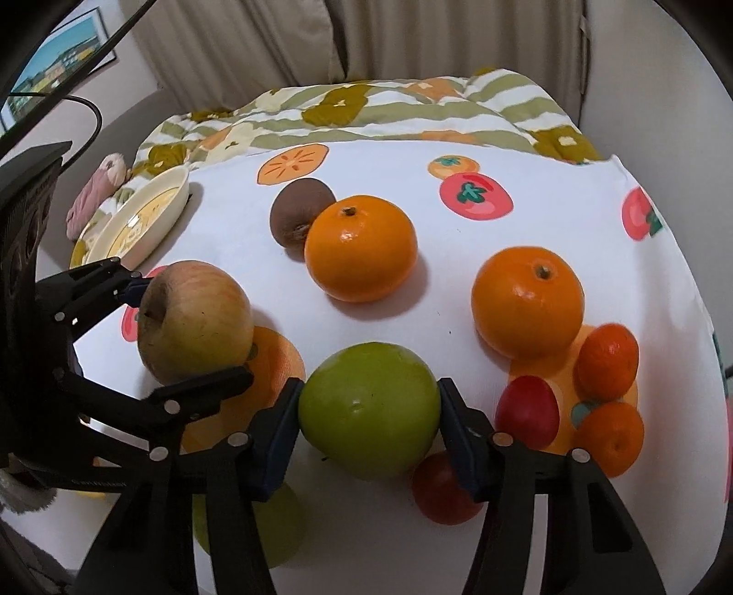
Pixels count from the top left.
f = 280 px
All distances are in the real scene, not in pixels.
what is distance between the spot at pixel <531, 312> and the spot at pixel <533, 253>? 2.9 cm
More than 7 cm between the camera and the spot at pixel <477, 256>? Yes
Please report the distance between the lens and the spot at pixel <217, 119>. 97.7 cm
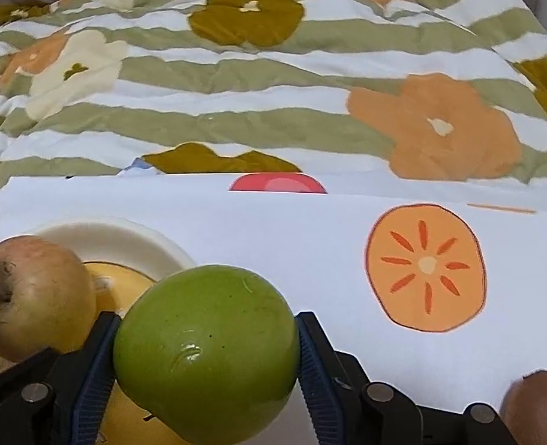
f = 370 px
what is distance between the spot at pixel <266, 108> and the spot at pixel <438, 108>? 27.3 cm
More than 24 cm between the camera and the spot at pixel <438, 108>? Yes
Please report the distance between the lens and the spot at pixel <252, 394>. 8.8 cm
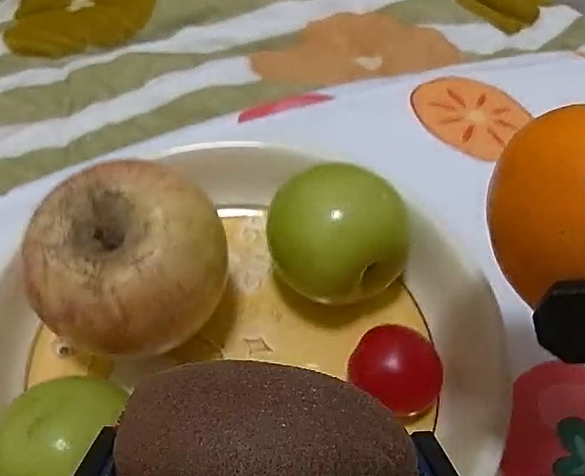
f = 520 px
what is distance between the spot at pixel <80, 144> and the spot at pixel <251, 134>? 36.1 cm
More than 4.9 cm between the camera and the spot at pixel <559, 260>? Yes
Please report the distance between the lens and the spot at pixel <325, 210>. 17.8 cm
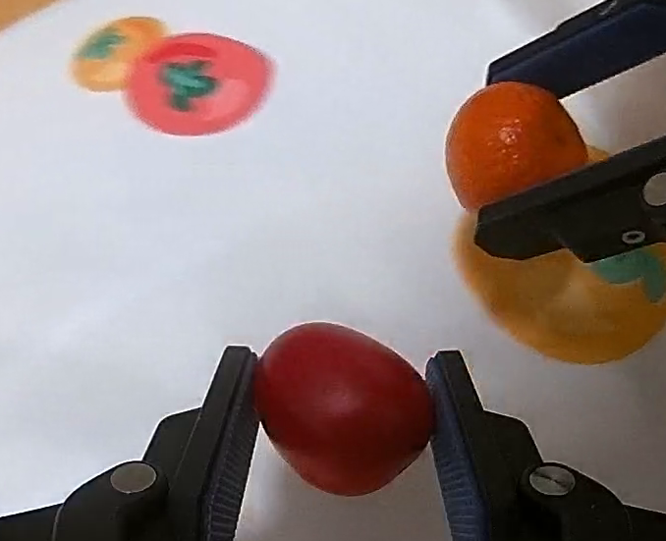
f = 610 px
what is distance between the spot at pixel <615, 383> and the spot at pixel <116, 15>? 25.6 cm
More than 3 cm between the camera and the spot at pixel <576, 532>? Yes
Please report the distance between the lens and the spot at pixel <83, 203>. 20.1 cm
